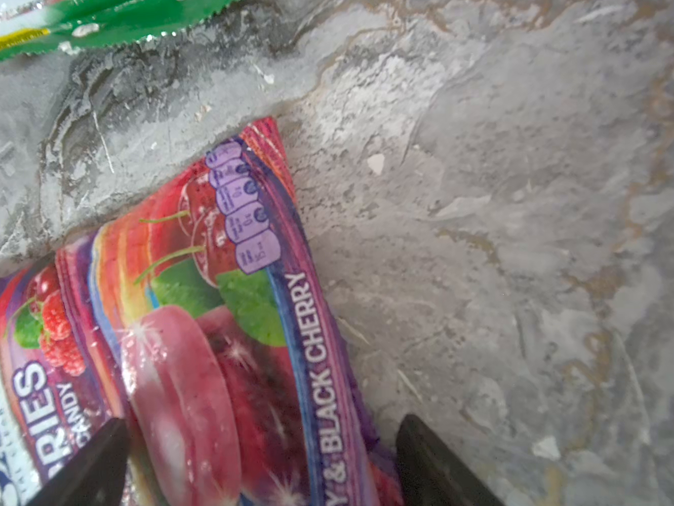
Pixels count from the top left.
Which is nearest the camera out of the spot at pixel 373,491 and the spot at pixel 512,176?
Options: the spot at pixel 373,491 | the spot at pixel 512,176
the spot at pixel 373,491
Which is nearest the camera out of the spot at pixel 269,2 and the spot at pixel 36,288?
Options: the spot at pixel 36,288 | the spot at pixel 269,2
the spot at pixel 36,288
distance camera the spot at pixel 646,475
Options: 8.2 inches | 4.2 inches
4.2 inches
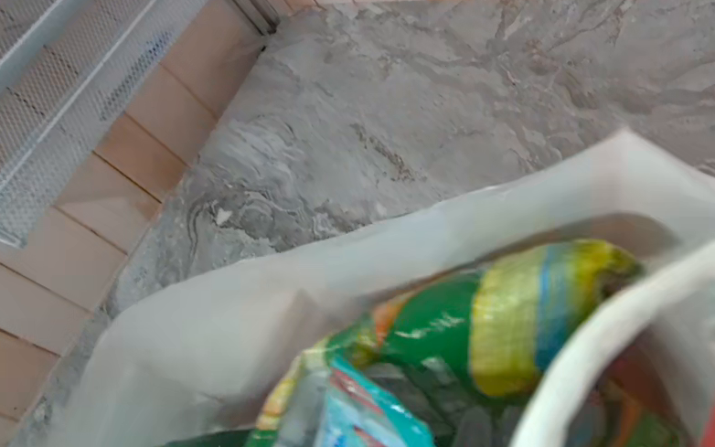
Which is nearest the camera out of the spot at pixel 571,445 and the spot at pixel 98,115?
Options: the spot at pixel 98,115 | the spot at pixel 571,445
the spot at pixel 571,445
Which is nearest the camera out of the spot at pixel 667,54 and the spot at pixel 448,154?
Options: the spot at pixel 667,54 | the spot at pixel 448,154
the spot at pixel 667,54
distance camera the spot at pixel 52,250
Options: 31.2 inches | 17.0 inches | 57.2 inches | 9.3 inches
31.2 inches
